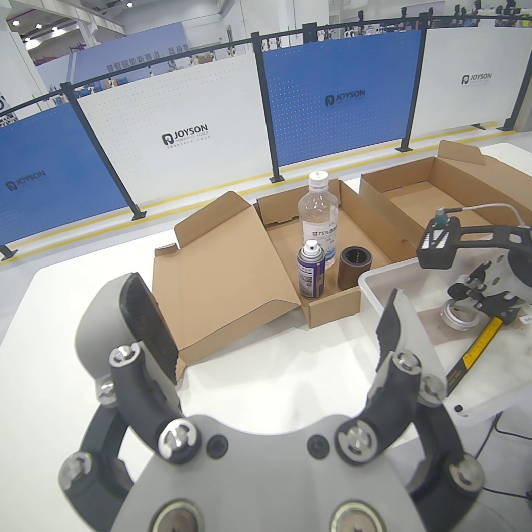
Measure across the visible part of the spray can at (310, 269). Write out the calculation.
Physical size ≈ 4.2 cm
Edge pixels: (298, 269), (325, 269)
Size in pixels = 325 - 298 = 27 px
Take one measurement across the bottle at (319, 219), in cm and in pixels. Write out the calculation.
Physical size ≈ 6.1 cm
Edge pixels: (300, 219), (337, 219)
Size in pixels = 337 - 300 = 37 px
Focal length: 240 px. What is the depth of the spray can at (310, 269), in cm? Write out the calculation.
Distance from the camera = focal length × physical size / size in pixels = 240 × 4.2 / 27 = 37.3 cm
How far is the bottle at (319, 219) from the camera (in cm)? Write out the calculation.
Distance from the camera = focal length × physical size / size in pixels = 240 × 6.1 / 37 = 39.6 cm
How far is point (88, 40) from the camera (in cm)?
212.0
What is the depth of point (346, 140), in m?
2.453
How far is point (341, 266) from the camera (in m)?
0.404
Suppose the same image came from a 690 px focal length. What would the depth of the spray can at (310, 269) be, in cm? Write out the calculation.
Distance from the camera = focal length × physical size / size in pixels = 690 × 4.2 / 27 = 107.3 cm
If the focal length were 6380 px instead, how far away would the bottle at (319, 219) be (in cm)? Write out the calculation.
Distance from the camera = focal length × physical size / size in pixels = 6380 × 6.1 / 37 = 1051.8 cm
